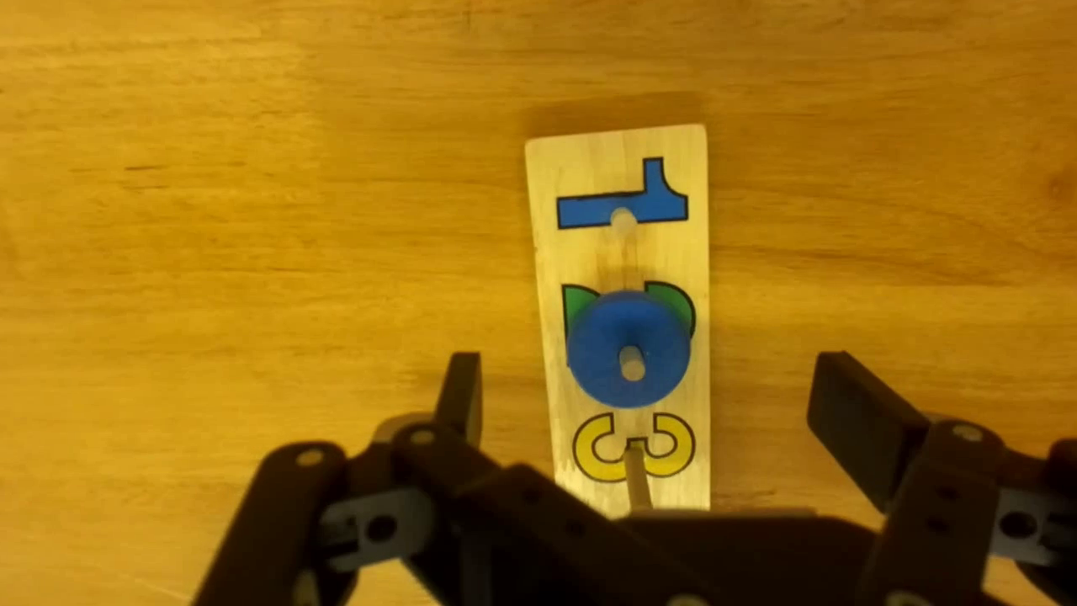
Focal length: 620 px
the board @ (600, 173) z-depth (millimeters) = 188
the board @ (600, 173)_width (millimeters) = 54
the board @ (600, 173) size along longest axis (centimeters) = 10
